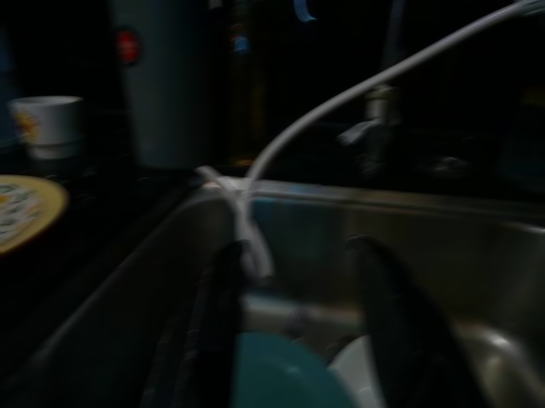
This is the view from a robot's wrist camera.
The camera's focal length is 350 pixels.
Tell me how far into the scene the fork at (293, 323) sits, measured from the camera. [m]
0.508 metres

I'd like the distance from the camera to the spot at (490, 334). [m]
0.458 metres

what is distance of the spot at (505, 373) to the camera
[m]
0.424 metres

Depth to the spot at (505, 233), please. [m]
0.432 metres

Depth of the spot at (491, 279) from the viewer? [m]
0.449 metres

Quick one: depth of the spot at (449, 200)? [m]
0.454 metres

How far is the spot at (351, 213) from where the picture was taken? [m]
0.461 metres

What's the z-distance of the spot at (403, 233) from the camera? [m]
0.459 metres

